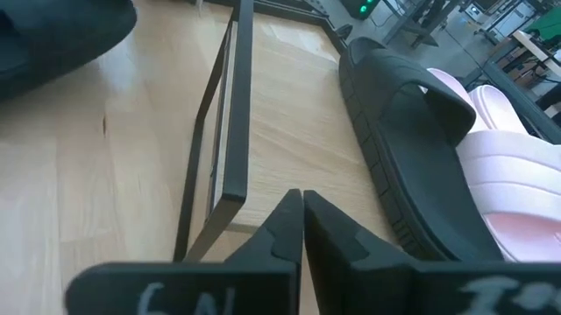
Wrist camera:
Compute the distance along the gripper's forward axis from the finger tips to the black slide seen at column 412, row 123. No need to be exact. 144 mm
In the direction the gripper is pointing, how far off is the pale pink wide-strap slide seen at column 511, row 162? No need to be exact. 112 mm
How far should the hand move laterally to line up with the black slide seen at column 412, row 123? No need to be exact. 102 mm to the right
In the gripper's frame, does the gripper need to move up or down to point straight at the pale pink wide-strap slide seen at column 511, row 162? down
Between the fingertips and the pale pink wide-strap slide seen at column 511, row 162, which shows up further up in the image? the pale pink wide-strap slide seen at column 511, row 162
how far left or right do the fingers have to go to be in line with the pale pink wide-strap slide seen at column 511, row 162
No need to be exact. 171 mm to the right
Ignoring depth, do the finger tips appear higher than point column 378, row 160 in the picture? no
